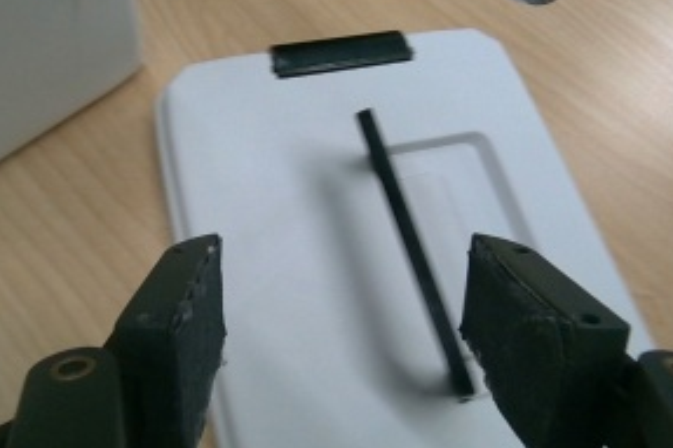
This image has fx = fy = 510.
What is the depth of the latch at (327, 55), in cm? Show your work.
Real span ≈ 6.6 cm
Edge pixels: (274, 62), (406, 46)
Span in the image = √((406 - 274)² + (62 - 46)²) = 133 px
Distance from the camera = focal length · real span / span in the image = 510 · 6.6 / 133 = 25.3 cm
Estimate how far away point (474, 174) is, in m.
0.23
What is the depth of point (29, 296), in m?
0.21
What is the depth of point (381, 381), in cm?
18.8
